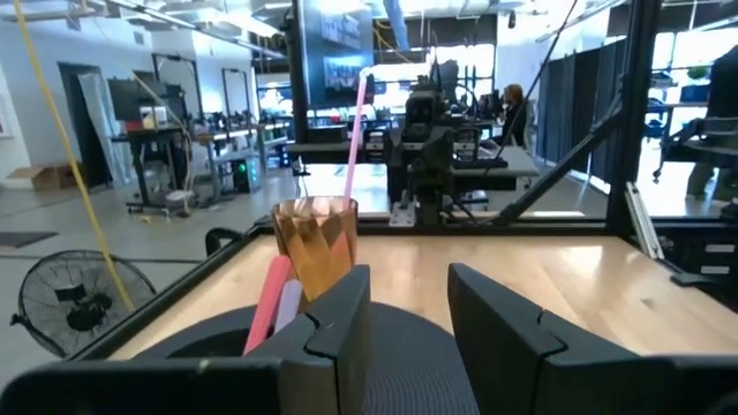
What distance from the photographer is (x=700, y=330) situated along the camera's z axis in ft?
1.372

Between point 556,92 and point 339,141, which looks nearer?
point 339,141

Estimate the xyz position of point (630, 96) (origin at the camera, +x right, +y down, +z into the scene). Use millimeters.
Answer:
(457, -205, 656)

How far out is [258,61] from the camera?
5.421m

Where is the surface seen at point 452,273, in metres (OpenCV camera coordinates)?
(0.022, 0.017, 0.103)

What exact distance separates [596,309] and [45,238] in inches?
179.10

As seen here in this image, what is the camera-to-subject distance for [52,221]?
4.037m

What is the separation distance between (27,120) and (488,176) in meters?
6.264

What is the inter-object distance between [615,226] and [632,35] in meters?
0.342

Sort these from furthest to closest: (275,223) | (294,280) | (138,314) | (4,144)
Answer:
(4,144) > (138,314) > (275,223) > (294,280)

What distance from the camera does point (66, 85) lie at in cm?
488.8

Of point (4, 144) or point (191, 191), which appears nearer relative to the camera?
point (191, 191)

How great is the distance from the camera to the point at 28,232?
370.7cm

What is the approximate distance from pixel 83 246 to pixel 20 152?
2888 millimetres

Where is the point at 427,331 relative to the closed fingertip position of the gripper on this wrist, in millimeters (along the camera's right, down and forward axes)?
(54, 120, 322)

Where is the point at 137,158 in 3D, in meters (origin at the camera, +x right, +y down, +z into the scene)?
(-2.566, -0.581, 4.056)

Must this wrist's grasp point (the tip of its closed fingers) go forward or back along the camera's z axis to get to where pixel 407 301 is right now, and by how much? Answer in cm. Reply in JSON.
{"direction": "forward", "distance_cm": 39.7}

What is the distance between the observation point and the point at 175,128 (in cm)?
415.0

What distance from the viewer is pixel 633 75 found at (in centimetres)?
64.9

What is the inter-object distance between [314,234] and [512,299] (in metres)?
0.291

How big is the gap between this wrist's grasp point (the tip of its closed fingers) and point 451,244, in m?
0.614

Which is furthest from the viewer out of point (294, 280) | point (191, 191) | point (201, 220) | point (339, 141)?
point (191, 191)

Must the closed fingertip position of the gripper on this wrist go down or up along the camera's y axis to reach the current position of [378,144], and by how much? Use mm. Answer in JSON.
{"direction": "up", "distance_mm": 127}

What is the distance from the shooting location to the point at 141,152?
4122mm

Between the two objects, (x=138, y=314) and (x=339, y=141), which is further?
(x=339, y=141)

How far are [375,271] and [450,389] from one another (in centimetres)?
27.9

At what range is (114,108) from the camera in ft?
12.769
